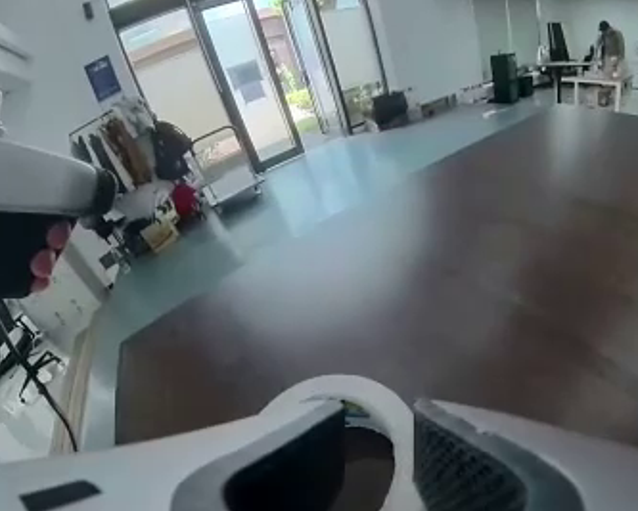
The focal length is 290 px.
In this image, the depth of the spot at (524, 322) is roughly 0.20 m.
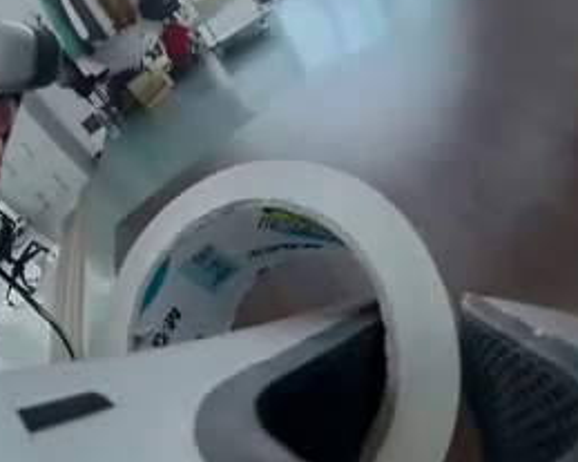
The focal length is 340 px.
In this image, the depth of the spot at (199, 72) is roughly 3.25 m.
